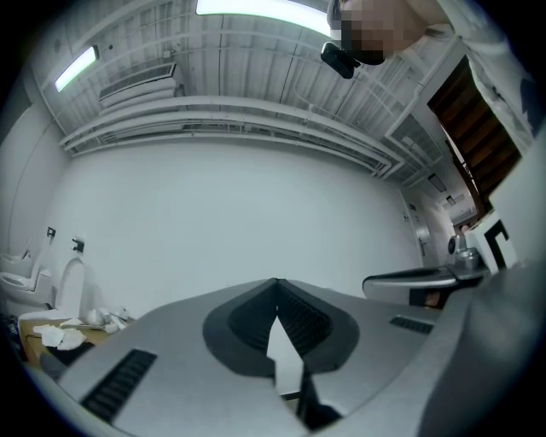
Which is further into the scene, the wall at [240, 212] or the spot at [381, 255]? Looks like the spot at [381, 255].
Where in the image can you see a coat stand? I don't see a coat stand.
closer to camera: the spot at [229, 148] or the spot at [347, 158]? The spot at [229, 148] is closer to the camera.
